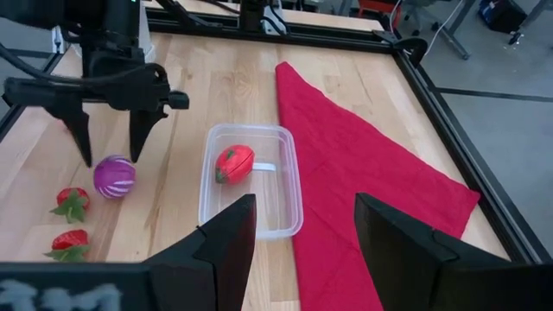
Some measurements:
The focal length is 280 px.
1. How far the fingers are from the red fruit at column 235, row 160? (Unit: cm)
27.3 centimeters
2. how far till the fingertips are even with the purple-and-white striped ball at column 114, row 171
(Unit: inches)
8.5 inches
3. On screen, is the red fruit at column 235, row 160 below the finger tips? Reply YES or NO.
NO
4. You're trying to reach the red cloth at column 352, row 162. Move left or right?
Right
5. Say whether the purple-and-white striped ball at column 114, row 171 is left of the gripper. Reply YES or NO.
YES
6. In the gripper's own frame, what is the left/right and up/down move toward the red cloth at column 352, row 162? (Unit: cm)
11.1 centimeters to the right and 11.4 centimeters down
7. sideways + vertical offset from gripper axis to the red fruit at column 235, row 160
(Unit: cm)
6.7 centimeters to the left and 7.9 centimeters down
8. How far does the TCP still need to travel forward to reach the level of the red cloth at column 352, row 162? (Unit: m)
0.331 meters
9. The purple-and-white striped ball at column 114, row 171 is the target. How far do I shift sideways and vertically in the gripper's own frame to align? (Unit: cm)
21.1 centimeters to the left and 7.9 centimeters down
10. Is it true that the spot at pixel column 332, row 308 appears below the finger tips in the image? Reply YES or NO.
YES
